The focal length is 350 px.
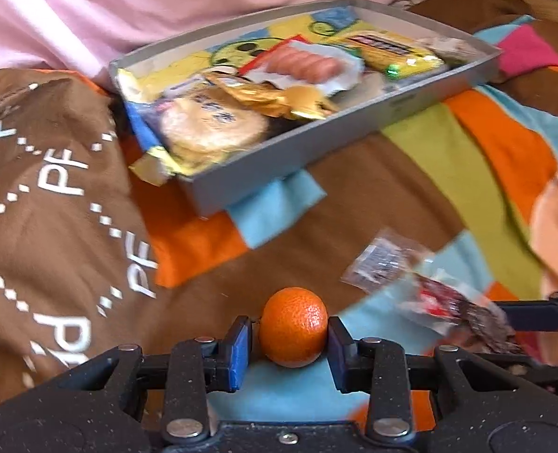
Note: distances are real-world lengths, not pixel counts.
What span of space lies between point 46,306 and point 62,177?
0.073 m

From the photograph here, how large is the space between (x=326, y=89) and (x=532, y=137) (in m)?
0.193

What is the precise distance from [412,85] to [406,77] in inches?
0.61

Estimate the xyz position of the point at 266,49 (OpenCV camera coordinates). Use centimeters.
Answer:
(-1.6, -20.4, 37.0)

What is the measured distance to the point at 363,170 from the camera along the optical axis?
9.21 inches

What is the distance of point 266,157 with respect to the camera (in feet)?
0.677

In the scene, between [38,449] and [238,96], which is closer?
[38,449]

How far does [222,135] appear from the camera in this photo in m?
0.209

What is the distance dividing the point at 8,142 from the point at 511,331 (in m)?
0.307

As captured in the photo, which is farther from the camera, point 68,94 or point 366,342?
point 68,94

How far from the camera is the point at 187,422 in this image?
6.0cm

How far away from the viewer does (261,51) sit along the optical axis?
0.367 meters

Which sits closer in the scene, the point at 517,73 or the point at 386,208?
the point at 386,208

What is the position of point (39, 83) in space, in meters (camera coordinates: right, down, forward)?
(-0.145, -0.088, 0.163)

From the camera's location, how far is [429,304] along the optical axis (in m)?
0.170

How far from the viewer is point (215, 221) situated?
0.749 feet

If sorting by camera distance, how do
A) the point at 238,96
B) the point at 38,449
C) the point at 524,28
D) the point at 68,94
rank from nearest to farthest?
the point at 38,449 < the point at 68,94 < the point at 238,96 < the point at 524,28

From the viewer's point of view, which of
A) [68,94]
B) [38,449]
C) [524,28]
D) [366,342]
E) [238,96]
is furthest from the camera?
[524,28]

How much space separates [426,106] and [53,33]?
364 mm

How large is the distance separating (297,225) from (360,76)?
129mm

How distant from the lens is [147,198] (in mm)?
214

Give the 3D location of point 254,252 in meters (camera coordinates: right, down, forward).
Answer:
(-0.015, 0.016, 0.215)

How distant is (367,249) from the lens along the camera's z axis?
19.8cm
